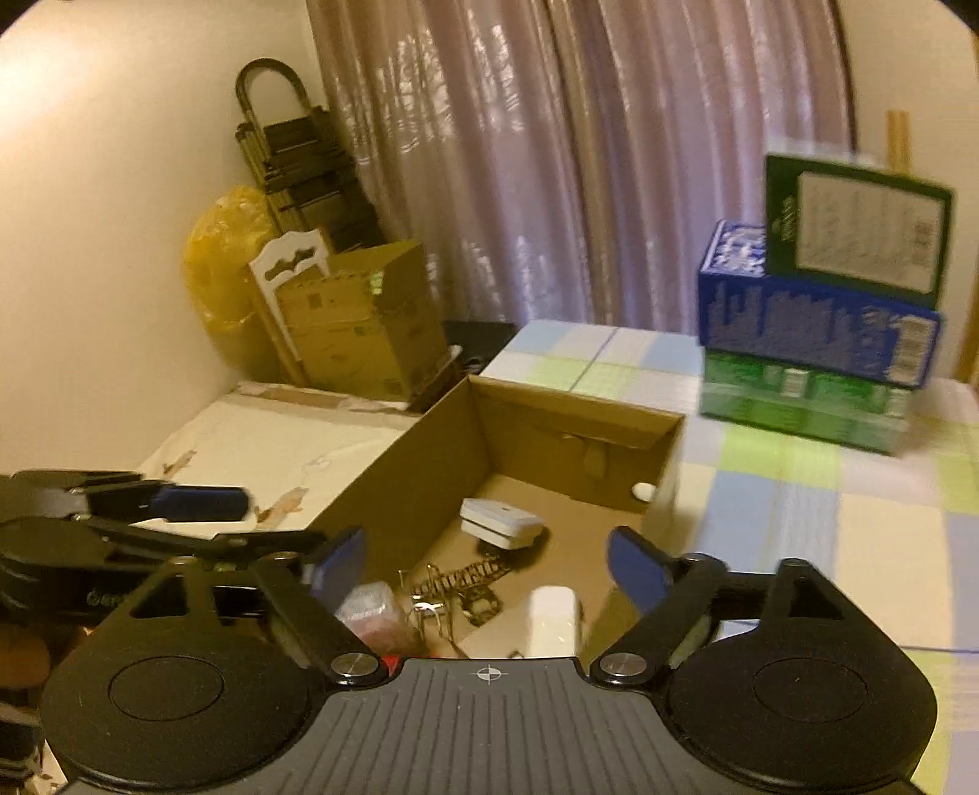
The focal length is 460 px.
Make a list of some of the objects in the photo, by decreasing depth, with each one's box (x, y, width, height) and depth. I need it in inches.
yellow plastic bag: [182, 186, 101, 196]; 48.2 in
brown cardboard box: [277, 242, 173, 159]; 45.9 in
green box: [700, 350, 214, 103]; 17.4 in
open cardboard box: [310, 377, 374, 283]; 16.4 in
blue box: [698, 221, 244, 167]; 15.9 in
white small box: [460, 498, 83, 52]; 14.9 in

